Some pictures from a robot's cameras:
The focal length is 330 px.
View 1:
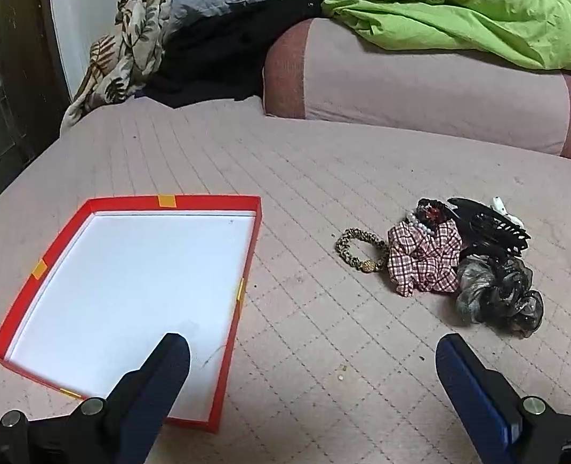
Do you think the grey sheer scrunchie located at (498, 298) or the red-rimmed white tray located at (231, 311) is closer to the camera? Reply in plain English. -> The nearer to the camera, of the grey sheer scrunchie located at (498, 298) and the red-rimmed white tray located at (231, 311), is the grey sheer scrunchie.
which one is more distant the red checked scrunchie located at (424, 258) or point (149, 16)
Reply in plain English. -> Between the red checked scrunchie located at (424, 258) and point (149, 16), the more distant from the lens is point (149, 16).
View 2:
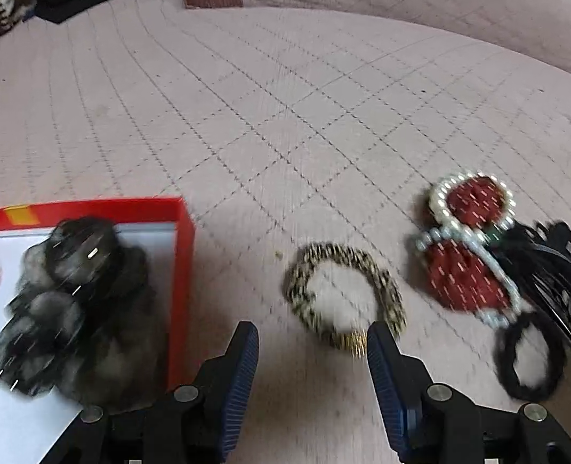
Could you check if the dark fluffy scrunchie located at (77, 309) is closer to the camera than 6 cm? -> no
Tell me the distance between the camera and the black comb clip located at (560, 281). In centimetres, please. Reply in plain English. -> From the lens, the black comb clip located at (560, 281) is about 13.9 cm away.
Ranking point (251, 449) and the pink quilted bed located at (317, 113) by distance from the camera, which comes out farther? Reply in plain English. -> Between point (251, 449) and the pink quilted bed located at (317, 113), the object deeper in the scene is the pink quilted bed located at (317, 113).
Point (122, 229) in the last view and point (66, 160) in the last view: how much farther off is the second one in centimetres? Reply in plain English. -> Seen from the camera, point (66, 160) in the last view lies further off than point (122, 229) in the last view by about 4.1 cm.
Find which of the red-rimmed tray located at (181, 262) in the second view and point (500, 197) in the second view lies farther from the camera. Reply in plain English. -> Comparing how far the red-rimmed tray located at (181, 262) in the second view and point (500, 197) in the second view are from the camera, the farther is point (500, 197) in the second view.
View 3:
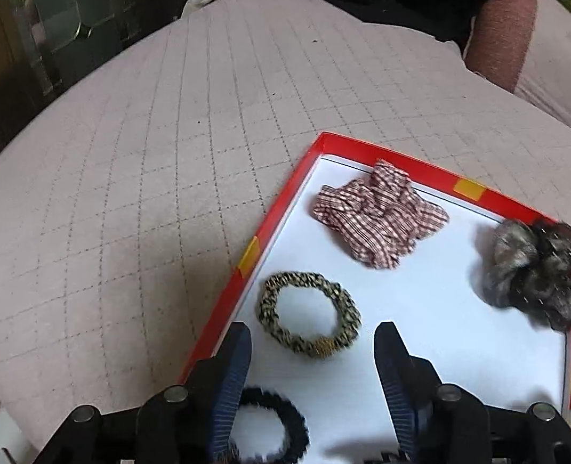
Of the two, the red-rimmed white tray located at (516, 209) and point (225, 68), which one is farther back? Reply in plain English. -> Of the red-rimmed white tray located at (516, 209) and point (225, 68), the more distant from the viewpoint is point (225, 68).
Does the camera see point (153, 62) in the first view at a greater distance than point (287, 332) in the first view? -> yes
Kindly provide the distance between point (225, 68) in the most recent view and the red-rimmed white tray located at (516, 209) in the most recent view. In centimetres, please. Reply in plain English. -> Measured in 3D, the distance from point (225, 68) in the most recent view to the red-rimmed white tray located at (516, 209) in the most recent view is 38.2 cm.
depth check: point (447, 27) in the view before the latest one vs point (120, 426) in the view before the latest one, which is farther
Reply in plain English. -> Seen from the camera, of point (447, 27) in the view before the latest one and point (120, 426) in the view before the latest one the further one is point (447, 27) in the view before the latest one.
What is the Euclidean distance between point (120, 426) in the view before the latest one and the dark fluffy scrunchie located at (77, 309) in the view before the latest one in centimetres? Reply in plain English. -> A string stretched from point (120, 426) in the view before the latest one to the dark fluffy scrunchie located at (77, 309) in the view before the latest one would measure 6.6 cm.
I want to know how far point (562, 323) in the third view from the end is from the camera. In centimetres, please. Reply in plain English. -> In camera coordinates, point (562, 323) in the third view from the end has a depth of 25.5 cm.
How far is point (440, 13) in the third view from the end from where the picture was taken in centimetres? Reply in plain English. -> The depth of point (440, 13) in the third view from the end is 51.4 cm.
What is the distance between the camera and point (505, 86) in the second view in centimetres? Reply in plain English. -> The range from the camera to point (505, 86) in the second view is 27.7 cm.
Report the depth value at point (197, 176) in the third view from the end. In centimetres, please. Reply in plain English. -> Point (197, 176) in the third view from the end appears at a camera distance of 49.3 cm.
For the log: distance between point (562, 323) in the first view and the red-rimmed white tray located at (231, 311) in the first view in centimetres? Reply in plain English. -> Point (562, 323) in the first view and the red-rimmed white tray located at (231, 311) in the first view are 35.9 cm apart.
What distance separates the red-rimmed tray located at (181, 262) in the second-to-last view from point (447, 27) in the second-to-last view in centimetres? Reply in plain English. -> The straight-line distance between the red-rimmed tray located at (181, 262) in the second-to-last view and point (447, 27) in the second-to-last view is 46.4 cm.
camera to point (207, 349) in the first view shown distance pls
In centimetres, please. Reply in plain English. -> The estimated depth of point (207, 349) in the first view shown from the camera is 26.8 cm.
